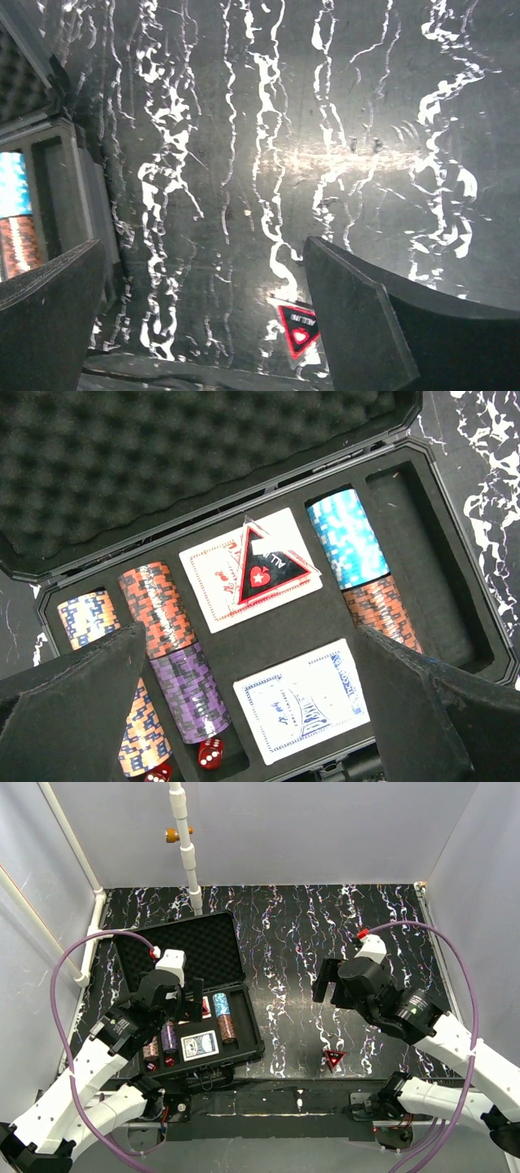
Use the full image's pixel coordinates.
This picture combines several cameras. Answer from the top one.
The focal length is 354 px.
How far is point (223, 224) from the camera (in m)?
0.371
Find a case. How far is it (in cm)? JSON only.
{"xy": [89, 195], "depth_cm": 36.4}
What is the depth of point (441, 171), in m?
0.317
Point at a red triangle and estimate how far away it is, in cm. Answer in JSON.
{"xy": [298, 326], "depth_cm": 34.0}
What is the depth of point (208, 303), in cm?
37.2
